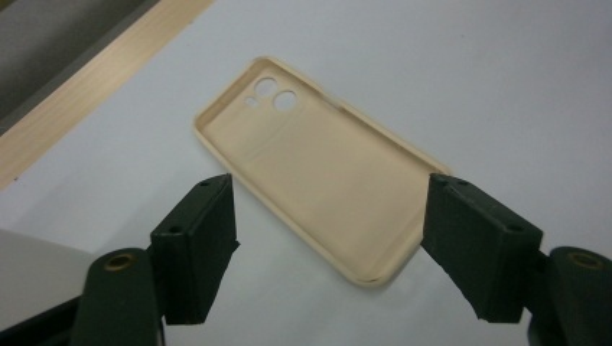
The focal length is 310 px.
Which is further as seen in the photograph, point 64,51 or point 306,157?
point 64,51

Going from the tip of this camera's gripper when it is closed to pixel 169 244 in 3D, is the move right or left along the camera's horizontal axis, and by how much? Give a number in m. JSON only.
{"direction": "left", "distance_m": 0.040}

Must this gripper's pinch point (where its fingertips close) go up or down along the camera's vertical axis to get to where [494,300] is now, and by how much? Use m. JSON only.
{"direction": "down", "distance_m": 0.020}

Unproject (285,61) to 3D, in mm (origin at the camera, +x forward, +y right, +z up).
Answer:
(244, -15, 87)

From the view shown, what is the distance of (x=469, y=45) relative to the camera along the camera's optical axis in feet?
0.69

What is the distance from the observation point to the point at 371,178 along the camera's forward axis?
0.19 m

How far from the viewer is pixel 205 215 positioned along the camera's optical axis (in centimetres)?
7.5

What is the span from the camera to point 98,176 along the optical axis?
23.7cm

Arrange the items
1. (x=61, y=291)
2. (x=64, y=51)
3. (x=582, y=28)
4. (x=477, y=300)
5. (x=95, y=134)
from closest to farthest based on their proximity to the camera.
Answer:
(x=477, y=300)
(x=61, y=291)
(x=582, y=28)
(x=95, y=134)
(x=64, y=51)

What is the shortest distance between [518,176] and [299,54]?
171 millimetres

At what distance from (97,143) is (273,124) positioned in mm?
151

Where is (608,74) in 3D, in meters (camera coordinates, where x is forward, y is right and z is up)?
(0.183, 0.179, 0.058)

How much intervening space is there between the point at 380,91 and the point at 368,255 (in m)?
0.11

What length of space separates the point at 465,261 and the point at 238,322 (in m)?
0.14

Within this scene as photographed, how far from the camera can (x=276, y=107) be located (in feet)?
0.74

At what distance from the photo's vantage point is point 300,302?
16.7 centimetres

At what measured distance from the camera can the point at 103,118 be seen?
0.26 m

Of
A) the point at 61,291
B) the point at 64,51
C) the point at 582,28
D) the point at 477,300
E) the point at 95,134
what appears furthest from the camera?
the point at 64,51

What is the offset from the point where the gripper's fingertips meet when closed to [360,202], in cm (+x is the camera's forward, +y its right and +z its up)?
(7.2, 2.2, -1.1)

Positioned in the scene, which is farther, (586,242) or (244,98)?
(244,98)

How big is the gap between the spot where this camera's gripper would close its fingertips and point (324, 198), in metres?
0.08

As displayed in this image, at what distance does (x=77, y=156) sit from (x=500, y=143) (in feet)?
1.01

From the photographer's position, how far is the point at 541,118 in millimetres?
181

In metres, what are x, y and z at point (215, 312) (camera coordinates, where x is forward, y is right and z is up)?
(0.175, -0.050, -0.078)

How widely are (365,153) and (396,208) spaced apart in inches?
1.56

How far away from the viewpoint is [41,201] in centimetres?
23.9
